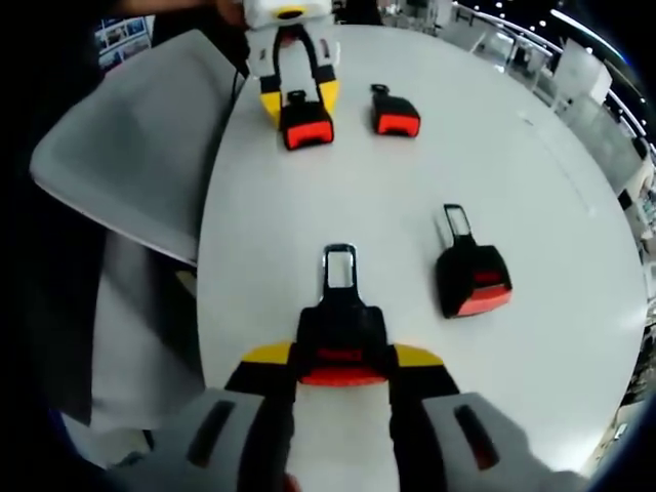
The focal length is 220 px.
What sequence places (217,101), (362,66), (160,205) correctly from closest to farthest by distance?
(160,205) < (217,101) < (362,66)

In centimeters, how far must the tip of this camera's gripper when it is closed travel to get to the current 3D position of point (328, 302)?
3.2

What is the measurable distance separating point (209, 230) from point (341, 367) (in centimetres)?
15.2

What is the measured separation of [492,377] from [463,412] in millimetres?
107

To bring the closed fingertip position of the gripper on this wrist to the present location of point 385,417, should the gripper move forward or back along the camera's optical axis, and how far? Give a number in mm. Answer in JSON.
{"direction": "back", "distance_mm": 18}

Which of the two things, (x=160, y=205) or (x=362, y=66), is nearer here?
(x=160, y=205)

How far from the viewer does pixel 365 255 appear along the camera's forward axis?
154 millimetres

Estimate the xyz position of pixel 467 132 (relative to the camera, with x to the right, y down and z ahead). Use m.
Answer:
(0.183, -0.165, 0.227)

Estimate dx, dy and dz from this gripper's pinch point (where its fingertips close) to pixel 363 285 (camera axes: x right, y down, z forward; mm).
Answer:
(15, -39, 20)

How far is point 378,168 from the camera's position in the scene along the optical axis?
0.625ft

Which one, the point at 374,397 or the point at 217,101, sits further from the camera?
the point at 217,101

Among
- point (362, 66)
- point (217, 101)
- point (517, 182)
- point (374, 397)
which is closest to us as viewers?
point (374, 397)

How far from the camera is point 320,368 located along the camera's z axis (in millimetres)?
102

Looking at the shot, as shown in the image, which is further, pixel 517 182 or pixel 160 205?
pixel 517 182

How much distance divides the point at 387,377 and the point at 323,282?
0.07 metres

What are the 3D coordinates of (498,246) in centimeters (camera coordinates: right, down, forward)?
(14.7, -0.5, 15.6)

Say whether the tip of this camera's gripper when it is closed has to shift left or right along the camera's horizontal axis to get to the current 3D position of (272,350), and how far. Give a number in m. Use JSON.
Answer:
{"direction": "left", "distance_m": 0.034}

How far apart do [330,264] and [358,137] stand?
148 mm

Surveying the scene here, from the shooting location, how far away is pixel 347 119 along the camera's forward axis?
0.23m

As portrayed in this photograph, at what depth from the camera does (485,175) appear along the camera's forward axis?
0.19 meters

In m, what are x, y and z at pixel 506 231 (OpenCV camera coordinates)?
(0.166, -0.020, 0.162)

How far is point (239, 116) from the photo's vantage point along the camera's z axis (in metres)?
0.25

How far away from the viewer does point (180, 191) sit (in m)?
0.17

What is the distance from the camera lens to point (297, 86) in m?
0.28

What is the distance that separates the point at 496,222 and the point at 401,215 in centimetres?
10.2

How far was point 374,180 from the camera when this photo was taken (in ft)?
0.60

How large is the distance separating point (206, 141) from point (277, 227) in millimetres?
202
